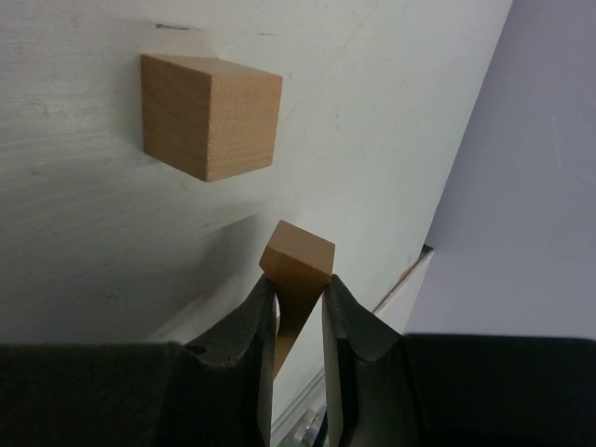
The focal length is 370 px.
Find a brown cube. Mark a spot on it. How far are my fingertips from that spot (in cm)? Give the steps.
Where the fingertips would meet: pixel (302, 273), depth ≈ 14.9 cm
Brown cube: pixel (209, 109), depth ≈ 7.7 cm
Forward = object depth - fingertip depth = 7.7 - 14.9 = -7.2 cm
Right of the fingertips ≈ -1.9 cm
Down from the fingertips ≈ -4.3 cm
Distance = √(forward² + right² + down²) = √((-7.2)² + (-1.9)² + (-4.3)²) = 8.6 cm
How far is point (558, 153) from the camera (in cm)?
39.8
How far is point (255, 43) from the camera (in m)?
0.110
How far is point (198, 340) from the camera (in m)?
0.081
